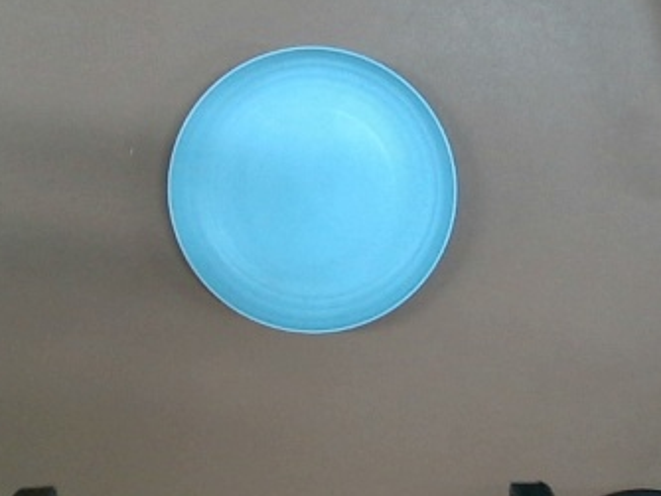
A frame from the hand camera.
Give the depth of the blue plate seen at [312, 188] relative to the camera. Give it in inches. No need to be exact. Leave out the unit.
21
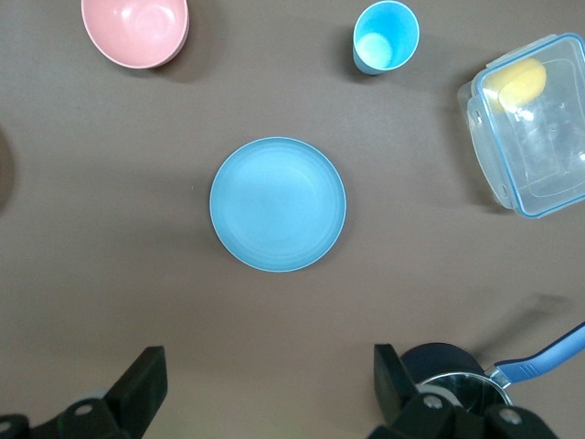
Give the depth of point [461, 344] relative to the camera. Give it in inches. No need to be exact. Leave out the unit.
23
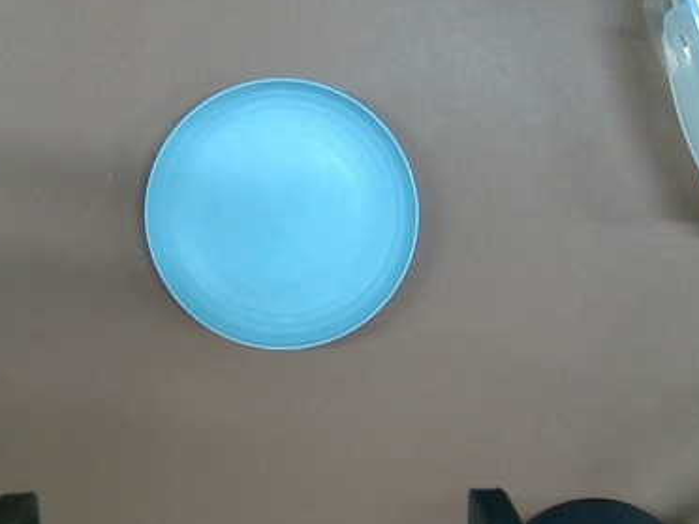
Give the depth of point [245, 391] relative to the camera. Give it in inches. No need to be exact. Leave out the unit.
23
